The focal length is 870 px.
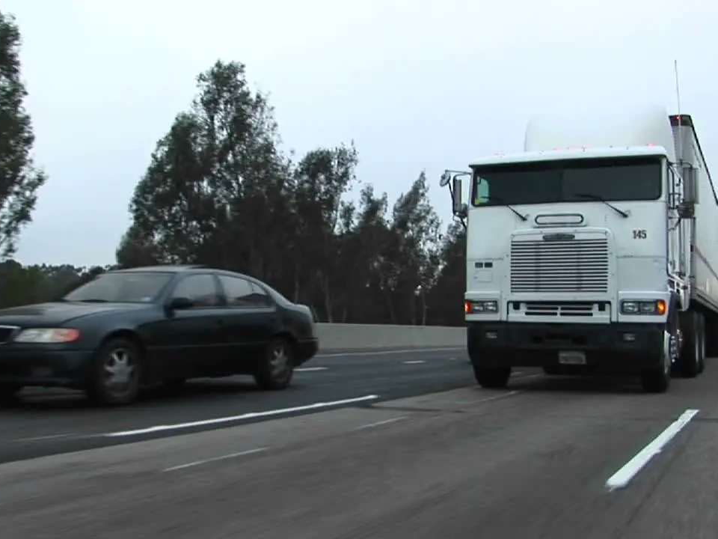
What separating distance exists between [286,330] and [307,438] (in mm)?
3868

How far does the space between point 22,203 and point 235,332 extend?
36.0 meters

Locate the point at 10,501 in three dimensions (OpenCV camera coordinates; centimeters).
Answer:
(-206, 137, 511)

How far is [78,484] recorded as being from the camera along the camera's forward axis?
18.4ft

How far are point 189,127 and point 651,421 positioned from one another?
48.8 m

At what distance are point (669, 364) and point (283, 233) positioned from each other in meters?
44.7

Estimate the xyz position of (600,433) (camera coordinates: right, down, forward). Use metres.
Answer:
(2.33, 1.58, 8.39)

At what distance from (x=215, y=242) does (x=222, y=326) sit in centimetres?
4415

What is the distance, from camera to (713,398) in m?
12.0

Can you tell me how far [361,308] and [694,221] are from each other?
60.3 m

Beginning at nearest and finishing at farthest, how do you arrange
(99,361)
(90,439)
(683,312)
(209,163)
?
(90,439) < (99,361) < (683,312) < (209,163)

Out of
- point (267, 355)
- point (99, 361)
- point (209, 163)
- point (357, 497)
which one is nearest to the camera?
point (357, 497)

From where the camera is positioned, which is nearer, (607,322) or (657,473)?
(657,473)

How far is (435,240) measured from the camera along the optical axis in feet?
251

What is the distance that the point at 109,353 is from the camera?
8.83 metres

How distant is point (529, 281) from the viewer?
466 inches

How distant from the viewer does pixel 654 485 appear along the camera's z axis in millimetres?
6003

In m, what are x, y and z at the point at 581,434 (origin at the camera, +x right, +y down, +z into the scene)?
(2.13, 1.58, 8.34)

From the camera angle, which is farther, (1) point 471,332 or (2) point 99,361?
(1) point 471,332

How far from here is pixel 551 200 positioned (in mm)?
11989

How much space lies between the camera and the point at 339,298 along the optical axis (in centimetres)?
6624

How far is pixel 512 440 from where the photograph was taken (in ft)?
26.1

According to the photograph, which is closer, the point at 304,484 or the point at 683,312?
the point at 304,484
